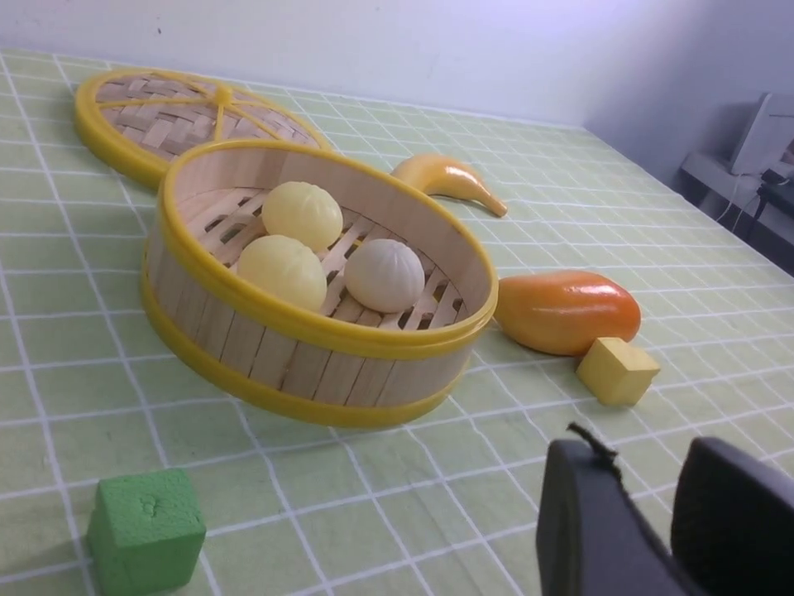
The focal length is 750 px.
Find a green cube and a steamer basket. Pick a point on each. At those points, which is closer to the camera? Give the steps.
Green cube: pixel (145, 526), depth ≈ 28.5 cm
Steamer basket: pixel (343, 367), depth ≈ 38.9 cm
Comparison: 28.5 < 38.9
Answer: green cube
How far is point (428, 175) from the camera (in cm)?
68.6
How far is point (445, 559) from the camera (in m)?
0.366
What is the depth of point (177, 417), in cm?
37.8
